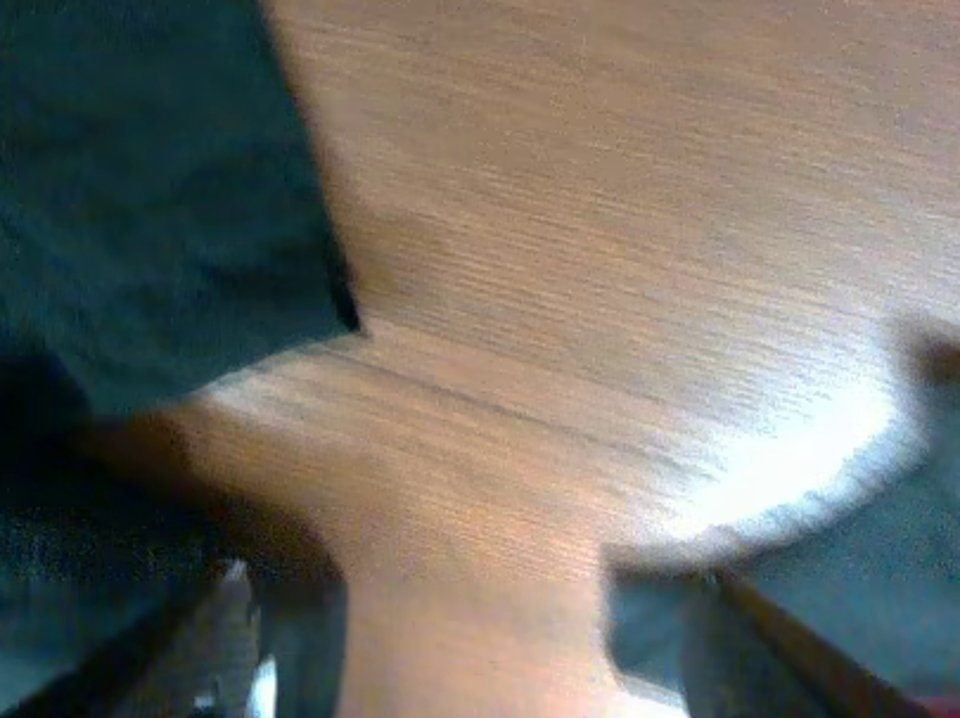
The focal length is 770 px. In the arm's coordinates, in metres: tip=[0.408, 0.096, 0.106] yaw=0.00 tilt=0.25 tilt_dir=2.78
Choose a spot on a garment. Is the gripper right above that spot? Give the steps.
Garment: at (24, 231)
Where the gripper would land: (575, 307)
Error right in the image ≈ -0.173 m
Error up in the image ≈ 0.011 m
Image right, in the arm's axes = (cos(yaw), sin(yaw)) = (cos(0.00), sin(0.00)) = (1.000, 0.000)
Image up, in the arm's axes = (-sin(yaw), cos(yaw)) = (0.000, 1.000)
Move = error right × image right + error up × image up = -0.173 × (1.000, 0.000) + 0.011 × (0.000, 1.000) = (-0.173, 0.011) m
Target = tip + move = (0.408, 0.096) + (-0.173, 0.011) = (0.235, 0.107) m
Distance to move = √((-0.173)² + 0.011²) = 0.173 m
Lined up (within 0.02 m)? 0.173 ≥ 0.02, so no
